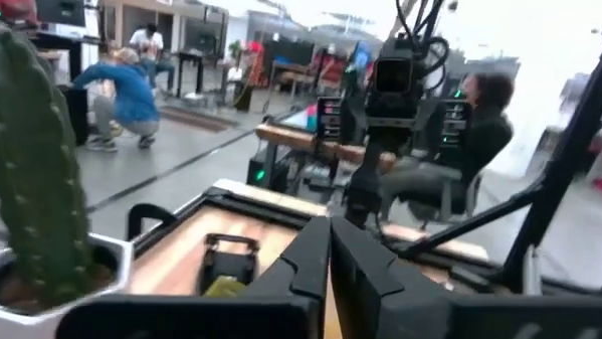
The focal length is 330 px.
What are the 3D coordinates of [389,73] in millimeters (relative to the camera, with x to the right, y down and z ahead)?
(108, -117, 399)

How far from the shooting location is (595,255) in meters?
3.008

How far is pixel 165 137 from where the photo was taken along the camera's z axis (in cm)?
405.4

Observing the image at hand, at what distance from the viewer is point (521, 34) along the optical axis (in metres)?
4.349

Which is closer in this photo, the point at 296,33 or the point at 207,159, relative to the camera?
the point at 207,159

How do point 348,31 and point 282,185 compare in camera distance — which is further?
point 348,31

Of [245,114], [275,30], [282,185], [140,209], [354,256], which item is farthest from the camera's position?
[245,114]

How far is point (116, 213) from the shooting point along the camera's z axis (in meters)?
2.279

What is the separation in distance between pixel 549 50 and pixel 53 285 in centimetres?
557.3

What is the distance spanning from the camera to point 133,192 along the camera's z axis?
2.599 meters

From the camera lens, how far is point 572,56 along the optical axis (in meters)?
4.213

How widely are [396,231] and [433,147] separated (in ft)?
1.516

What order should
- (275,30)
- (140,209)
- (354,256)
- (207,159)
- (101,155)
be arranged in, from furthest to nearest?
(275,30) → (207,159) → (101,155) → (140,209) → (354,256)

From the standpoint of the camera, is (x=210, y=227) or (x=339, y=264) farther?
(x=210, y=227)

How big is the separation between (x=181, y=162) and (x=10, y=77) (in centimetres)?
329.8

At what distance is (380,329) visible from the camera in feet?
0.185

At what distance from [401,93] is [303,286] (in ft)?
1.247

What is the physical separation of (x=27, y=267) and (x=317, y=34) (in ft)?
17.037

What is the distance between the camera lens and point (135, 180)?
9.204 ft

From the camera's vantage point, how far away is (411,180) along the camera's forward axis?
1.836 metres

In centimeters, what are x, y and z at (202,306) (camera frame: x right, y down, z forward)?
(-1.1, 1.5, 3.5)

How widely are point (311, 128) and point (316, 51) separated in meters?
3.429

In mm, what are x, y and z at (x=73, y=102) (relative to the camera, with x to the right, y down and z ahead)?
(-2238, -663, 3205)
